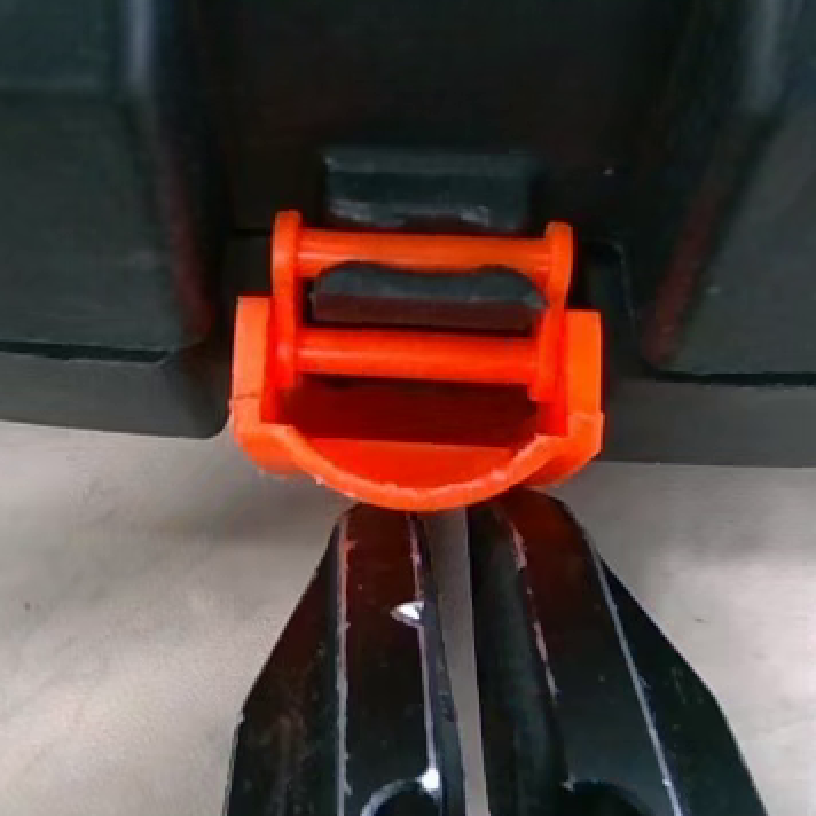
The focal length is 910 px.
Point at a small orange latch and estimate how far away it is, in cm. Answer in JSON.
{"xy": [411, 420], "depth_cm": 7.5}
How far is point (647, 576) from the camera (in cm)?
9.9
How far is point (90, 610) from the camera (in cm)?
10.3
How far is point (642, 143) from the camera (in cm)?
6.3
